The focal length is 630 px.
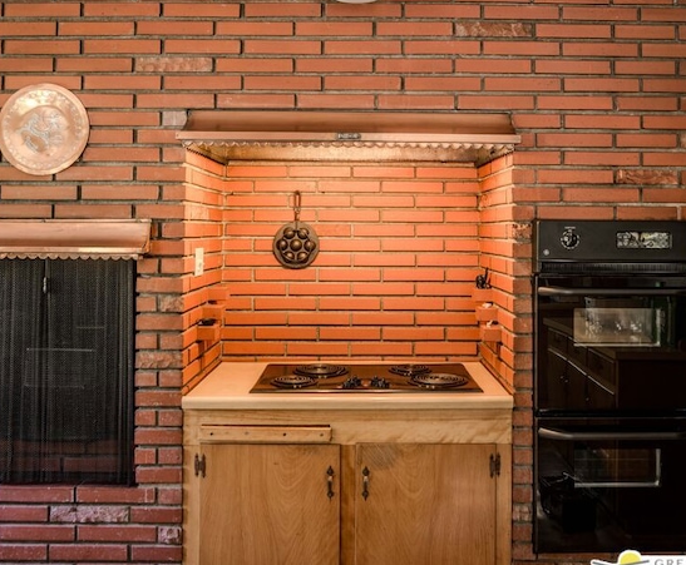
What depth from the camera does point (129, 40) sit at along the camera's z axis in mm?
2721

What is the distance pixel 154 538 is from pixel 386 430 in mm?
1096

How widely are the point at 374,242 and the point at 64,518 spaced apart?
1.97m

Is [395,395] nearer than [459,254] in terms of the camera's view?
Yes

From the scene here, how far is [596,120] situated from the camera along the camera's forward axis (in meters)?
2.76

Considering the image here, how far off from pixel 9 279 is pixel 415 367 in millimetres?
1933

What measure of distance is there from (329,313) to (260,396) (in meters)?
0.85

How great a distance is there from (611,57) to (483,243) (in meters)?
1.06

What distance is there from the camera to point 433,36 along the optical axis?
2759mm

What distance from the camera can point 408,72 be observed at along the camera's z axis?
275 centimetres

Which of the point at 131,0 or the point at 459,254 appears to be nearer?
the point at 131,0

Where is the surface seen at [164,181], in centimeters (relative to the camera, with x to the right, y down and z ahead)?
(-77, -44, 273)

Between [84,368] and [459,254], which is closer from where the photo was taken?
[84,368]

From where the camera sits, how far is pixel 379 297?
3.43 metres

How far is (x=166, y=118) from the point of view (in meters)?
2.72

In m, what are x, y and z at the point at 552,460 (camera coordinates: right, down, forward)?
(0.88, 0.75, 2.70)

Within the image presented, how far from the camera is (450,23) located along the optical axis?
2762 mm

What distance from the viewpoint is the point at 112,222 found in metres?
2.68

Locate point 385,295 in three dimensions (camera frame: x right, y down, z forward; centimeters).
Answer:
(23, 7, 343)

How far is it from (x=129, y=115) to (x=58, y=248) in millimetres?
644

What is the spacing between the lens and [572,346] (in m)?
2.67
